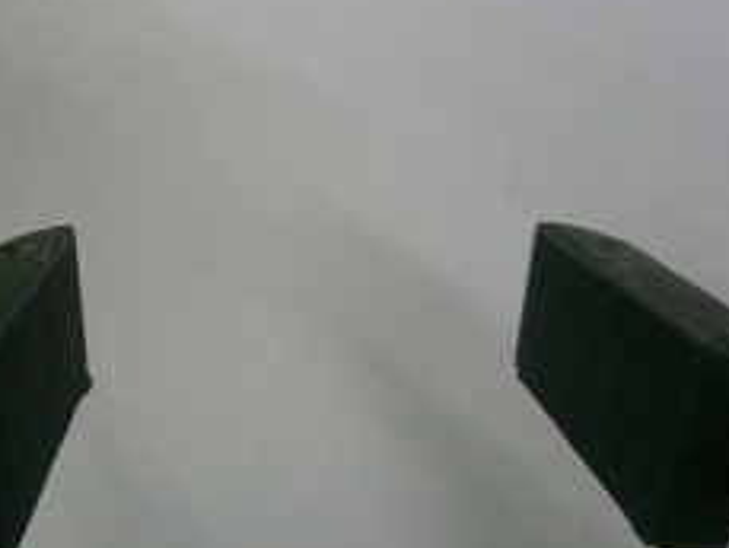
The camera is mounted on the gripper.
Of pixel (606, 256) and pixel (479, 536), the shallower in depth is pixel (606, 256).
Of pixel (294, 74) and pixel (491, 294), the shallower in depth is pixel (491, 294).
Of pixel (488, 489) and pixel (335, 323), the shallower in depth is pixel (488, 489).
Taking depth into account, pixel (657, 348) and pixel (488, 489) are 6.6 centimeters apart.
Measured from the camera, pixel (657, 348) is 8.4 centimeters away.
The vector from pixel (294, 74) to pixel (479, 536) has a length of 14.0 centimeters.
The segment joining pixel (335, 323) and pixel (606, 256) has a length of 7.9 centimeters.
